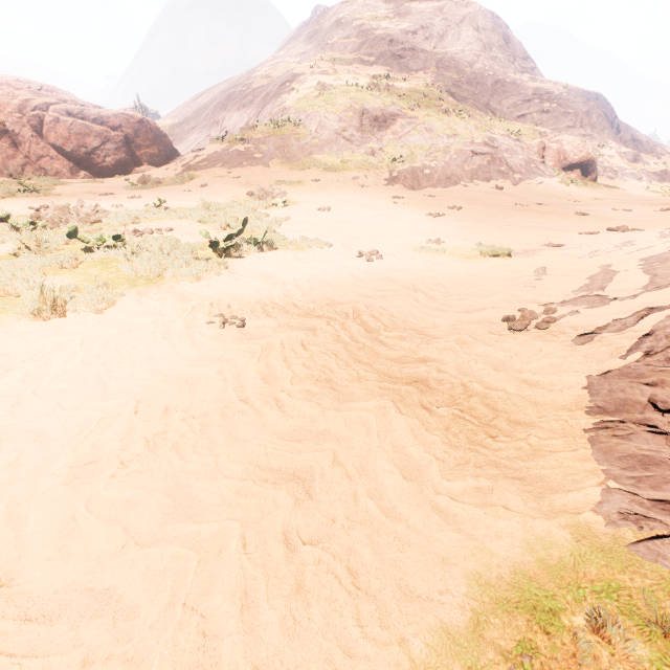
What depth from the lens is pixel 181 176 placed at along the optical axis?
1709cm

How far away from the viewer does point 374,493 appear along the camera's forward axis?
1961mm

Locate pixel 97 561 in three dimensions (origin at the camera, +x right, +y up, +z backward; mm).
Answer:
(-1124, -1074, -1588)

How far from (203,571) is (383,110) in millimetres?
26744

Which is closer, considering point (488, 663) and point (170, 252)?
point (488, 663)

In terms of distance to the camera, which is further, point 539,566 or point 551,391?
point 551,391

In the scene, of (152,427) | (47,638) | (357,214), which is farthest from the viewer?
(357,214)

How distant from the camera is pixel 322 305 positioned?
14.5 feet

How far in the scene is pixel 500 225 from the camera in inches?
406

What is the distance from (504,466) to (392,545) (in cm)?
87

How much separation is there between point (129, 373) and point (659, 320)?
4.52 metres

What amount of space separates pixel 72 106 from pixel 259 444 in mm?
23753

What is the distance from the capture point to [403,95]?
26.9m

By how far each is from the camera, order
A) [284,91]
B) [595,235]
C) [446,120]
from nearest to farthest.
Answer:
[595,235]
[446,120]
[284,91]

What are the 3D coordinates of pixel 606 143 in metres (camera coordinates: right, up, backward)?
(29.75, 20.92, -36.69)

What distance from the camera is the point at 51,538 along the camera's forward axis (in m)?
1.68

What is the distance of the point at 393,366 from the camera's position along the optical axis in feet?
10.3

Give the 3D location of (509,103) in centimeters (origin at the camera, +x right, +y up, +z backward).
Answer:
(2029, 2700, -3900)

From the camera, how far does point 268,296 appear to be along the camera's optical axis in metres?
4.57

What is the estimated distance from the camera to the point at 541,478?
1906 millimetres

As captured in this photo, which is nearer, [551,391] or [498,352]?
[551,391]

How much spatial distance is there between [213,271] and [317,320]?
2463 mm

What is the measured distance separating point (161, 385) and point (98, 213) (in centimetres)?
779
